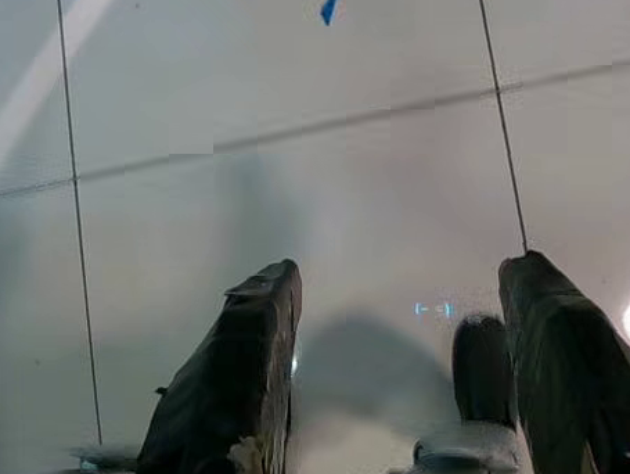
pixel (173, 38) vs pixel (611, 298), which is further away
pixel (173, 38)
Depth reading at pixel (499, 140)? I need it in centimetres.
63.6
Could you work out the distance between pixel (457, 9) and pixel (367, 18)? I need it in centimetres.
11.3
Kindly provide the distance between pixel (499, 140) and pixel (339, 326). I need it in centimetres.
29.4
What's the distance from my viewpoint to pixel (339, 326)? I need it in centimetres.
68.3
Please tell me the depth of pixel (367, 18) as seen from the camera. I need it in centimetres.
69.1
